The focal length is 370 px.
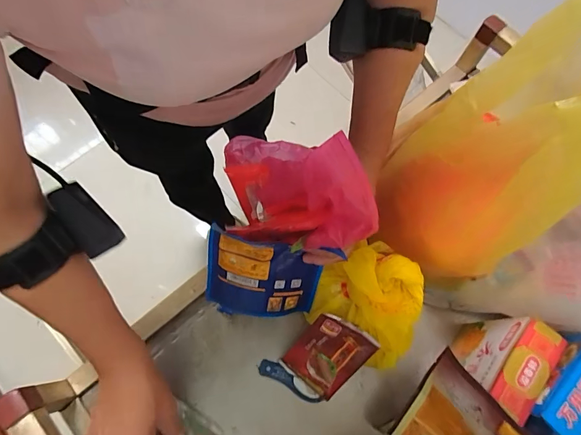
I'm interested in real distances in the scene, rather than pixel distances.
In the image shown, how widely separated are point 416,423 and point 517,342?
138 mm

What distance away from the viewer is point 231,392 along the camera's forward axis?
1.540 ft

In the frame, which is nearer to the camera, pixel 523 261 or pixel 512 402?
pixel 512 402

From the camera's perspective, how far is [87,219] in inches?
13.10

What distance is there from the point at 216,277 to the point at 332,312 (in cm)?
14.1

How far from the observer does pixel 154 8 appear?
0.768 feet

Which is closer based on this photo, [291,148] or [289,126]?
[291,148]

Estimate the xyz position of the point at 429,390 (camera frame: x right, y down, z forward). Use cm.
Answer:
(15.0, 18.7, 39.8)

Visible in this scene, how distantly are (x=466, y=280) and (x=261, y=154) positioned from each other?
0.299 metres

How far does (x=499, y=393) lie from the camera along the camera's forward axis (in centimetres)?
35.2

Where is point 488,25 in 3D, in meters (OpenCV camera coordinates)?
(0.292, -0.283, 0.543)

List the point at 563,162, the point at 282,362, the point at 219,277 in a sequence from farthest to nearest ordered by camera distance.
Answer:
the point at 282,362
the point at 219,277
the point at 563,162

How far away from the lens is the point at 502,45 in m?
0.532

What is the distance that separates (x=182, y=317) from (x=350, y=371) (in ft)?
0.749

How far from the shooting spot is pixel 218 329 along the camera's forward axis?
0.486m

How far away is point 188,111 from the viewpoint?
0.444m

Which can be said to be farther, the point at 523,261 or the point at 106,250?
the point at 523,261

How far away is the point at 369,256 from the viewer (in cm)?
39.6

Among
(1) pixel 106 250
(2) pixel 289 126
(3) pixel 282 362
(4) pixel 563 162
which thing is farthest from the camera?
(2) pixel 289 126

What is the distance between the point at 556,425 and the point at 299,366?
0.261 m

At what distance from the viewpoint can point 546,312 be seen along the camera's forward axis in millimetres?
410

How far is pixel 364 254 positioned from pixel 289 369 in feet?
0.618

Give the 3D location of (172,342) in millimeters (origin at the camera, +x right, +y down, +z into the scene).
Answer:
(-155, 163, 481)
